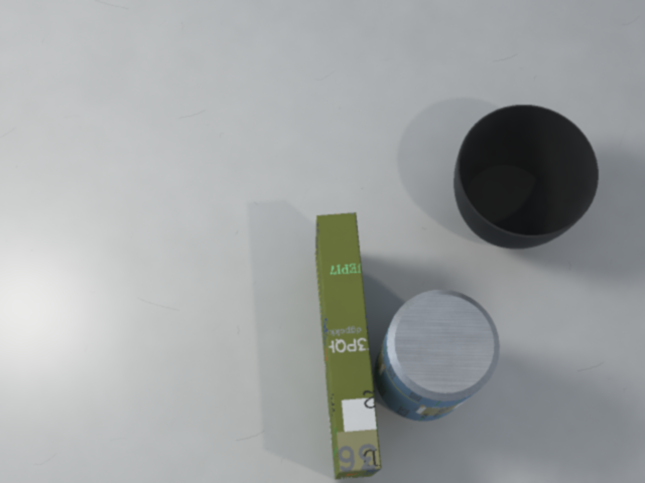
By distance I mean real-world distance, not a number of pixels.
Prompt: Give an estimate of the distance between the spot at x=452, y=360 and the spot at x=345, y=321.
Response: ~0.072 m.

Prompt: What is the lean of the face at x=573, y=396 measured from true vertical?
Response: ~90 degrees.

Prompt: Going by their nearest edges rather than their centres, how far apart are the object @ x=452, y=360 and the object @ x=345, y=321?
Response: ~0.008 m.

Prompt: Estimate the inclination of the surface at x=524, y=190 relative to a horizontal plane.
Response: ~0 degrees.

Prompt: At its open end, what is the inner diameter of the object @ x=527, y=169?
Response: ~0.090 m.

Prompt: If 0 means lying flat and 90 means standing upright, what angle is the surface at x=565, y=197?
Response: ~73 degrees.

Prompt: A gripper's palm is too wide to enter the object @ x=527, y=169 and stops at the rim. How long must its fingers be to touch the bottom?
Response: ~0.073 m.

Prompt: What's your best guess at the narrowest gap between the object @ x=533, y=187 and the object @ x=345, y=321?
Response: ~0.073 m.

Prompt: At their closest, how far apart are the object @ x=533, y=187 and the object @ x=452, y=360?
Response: ~0.060 m.

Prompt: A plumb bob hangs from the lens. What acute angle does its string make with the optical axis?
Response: ~16 degrees.

